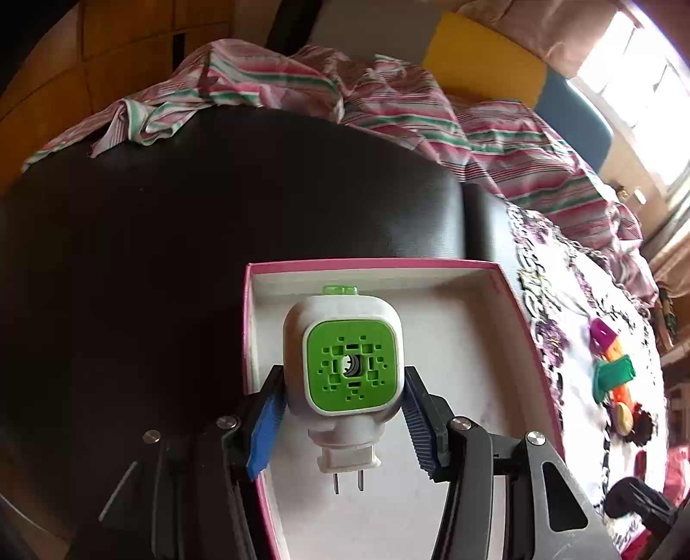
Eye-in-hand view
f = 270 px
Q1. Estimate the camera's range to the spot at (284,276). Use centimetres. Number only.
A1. 15

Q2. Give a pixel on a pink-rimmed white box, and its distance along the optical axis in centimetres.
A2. (475,345), 18 centimeters

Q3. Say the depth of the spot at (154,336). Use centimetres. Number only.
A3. 14

